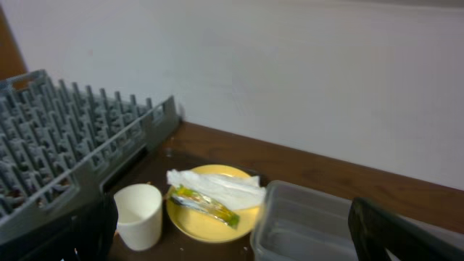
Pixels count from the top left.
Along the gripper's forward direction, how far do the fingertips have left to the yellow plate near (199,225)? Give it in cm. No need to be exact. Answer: 24
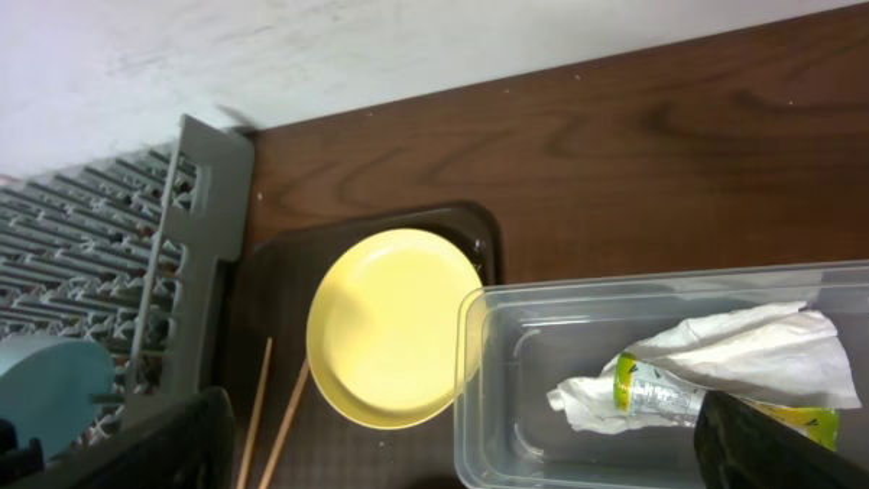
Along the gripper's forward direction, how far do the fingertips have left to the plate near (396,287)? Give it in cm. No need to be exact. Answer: 34
